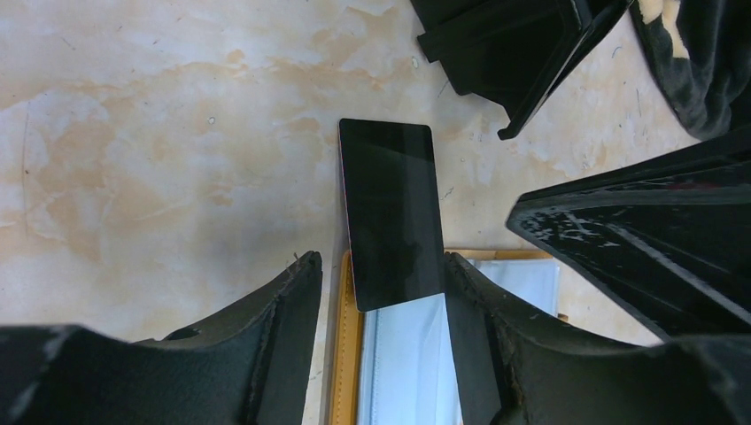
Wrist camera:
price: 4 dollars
Operator: how far do I still have to push forward to be even with the dark credit card at <390, 204>
Tell me briefly.
Robot: 1.5 inches from the fingertips.
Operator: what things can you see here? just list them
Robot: black card, wooden-edged box, light blue cloth or lining, black stand-like object, dark fuzzy item, gripper fingers, tan surface
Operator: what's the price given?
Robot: 4 dollars
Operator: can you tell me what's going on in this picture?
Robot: a gripper's black fingers are on either side of a flat black card-like object that rests partly on a wooden-edged box with a light blue inside, on a tan mottled surface.
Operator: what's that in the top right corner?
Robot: it's a dark, soft-looking fuzzy item with a bit of cream on it.
